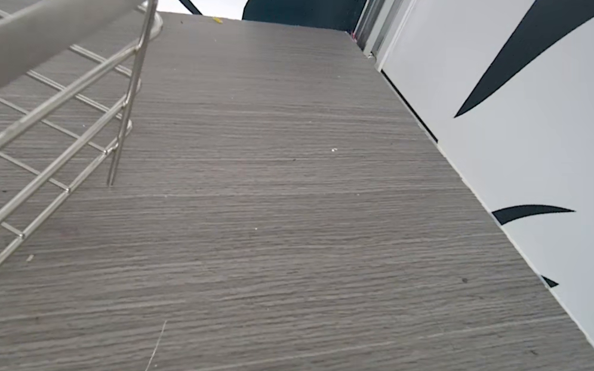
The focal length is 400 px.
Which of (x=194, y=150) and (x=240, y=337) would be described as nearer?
(x=240, y=337)

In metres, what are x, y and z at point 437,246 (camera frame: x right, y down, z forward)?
(0.084, 0.037, 0.273)

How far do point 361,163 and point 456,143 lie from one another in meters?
0.16

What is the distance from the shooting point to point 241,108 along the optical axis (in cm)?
31.2

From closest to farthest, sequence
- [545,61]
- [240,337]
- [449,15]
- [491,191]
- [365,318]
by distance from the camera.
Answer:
[240,337] < [365,318] < [545,61] < [491,191] < [449,15]

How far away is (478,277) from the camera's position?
26.5 cm

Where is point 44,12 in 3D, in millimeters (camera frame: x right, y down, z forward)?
(-64, -41, 96)

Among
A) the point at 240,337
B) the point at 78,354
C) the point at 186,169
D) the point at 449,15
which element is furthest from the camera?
the point at 449,15

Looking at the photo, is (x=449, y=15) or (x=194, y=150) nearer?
(x=194, y=150)

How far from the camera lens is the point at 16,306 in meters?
0.15

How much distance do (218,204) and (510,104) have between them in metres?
0.28

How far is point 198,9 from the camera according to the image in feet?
1.42

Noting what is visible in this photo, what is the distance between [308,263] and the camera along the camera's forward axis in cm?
22.5

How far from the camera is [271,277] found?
0.684ft

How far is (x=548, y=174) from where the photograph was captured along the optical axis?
357 millimetres

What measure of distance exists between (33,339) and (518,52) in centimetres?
40.2

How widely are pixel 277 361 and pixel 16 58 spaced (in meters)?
0.15

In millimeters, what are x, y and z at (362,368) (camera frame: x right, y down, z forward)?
(29, 81, 190)

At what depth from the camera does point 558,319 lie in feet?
0.86

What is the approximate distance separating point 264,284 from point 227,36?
258 mm

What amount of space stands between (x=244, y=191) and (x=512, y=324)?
166 millimetres

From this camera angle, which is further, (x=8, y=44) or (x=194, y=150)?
(x=194, y=150)

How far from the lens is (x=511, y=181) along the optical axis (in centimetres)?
38.3
